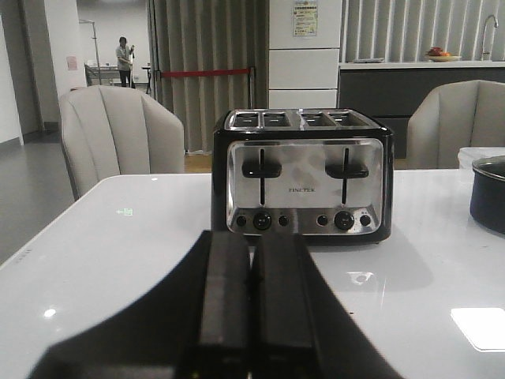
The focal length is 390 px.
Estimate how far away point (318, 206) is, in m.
0.551
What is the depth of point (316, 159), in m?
0.531
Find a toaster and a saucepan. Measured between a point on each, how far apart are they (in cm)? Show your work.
Toaster: pixel (308, 173), depth ~ 53.7 cm
Saucepan: pixel (488, 193), depth ~ 61.7 cm
Difference in the image plane ~ 29.6 cm
Depth difference = 61.7 - 53.7 = 8.0 cm
Straight-line distance = sqrt(difference in the image plane**2 + depth difference**2) = sqrt(29.6**2 + 8.0**2) = 30.7 cm
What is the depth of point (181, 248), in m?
0.583
